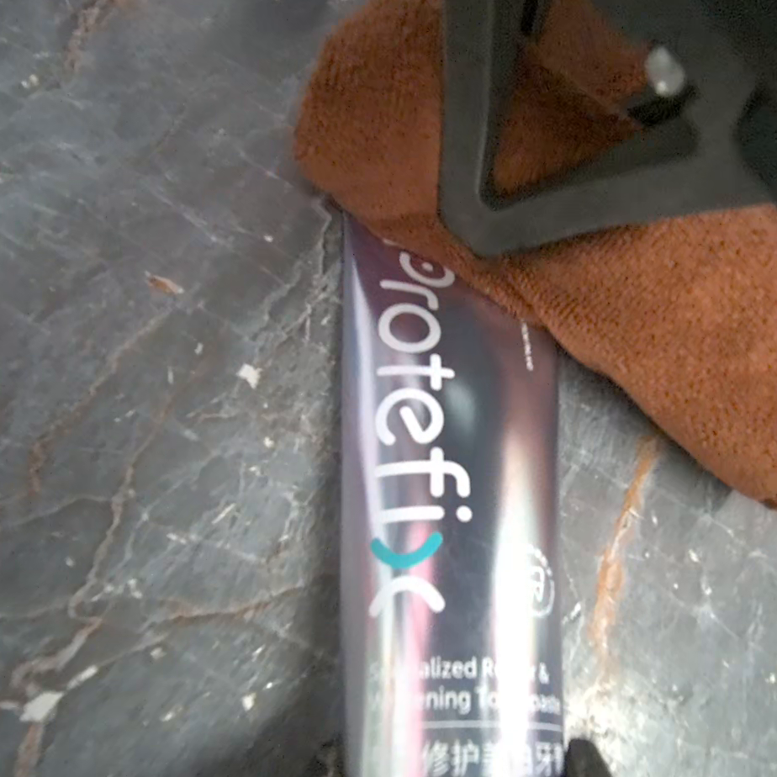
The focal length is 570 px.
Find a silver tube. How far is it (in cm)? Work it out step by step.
Pixel: (448, 526)
Edge pixels: (340, 602), (557, 602)
Size in pixels = 557 - 340 = 217 px
Actual size ≈ 3.6 cm
Depth = focal length · actual size / size in pixels = 570 · 3.6 / 217 = 9.5 cm
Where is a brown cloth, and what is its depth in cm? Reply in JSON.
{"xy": [774, 362], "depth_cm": 11.9}
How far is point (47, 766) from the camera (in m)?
0.088
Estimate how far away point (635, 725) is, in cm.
11.6
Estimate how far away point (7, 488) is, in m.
0.097
